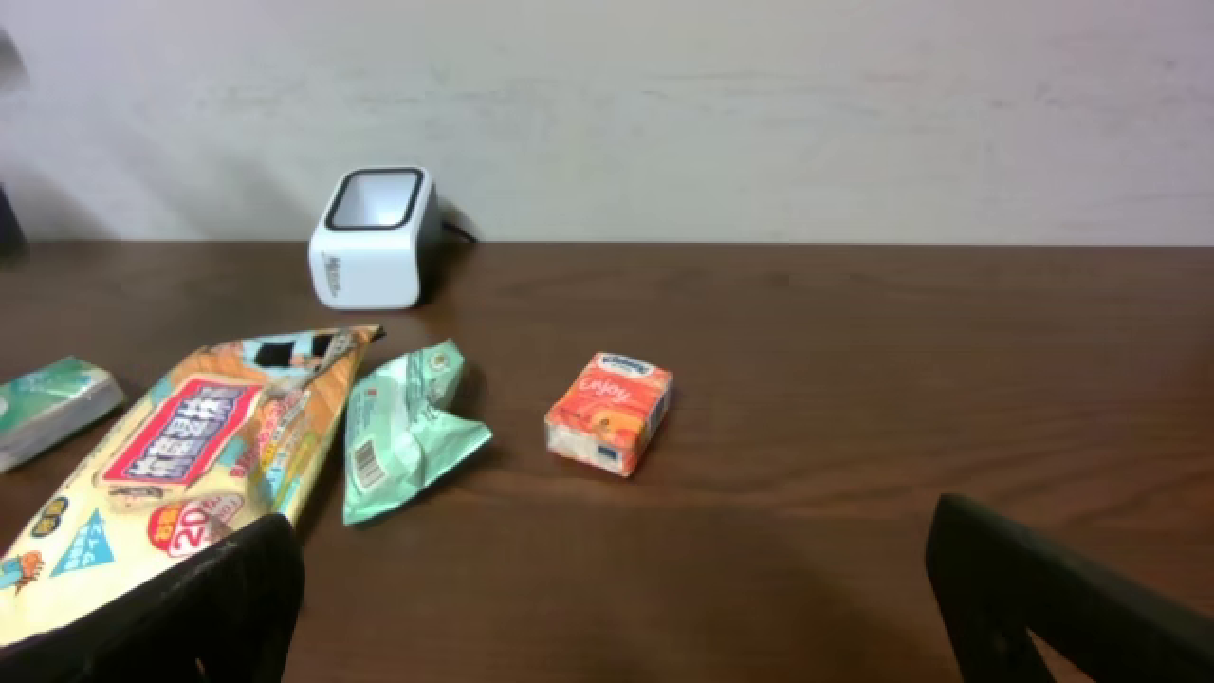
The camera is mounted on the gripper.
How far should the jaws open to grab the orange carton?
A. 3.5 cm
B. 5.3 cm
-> B
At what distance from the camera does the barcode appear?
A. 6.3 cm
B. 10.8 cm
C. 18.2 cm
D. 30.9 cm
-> D
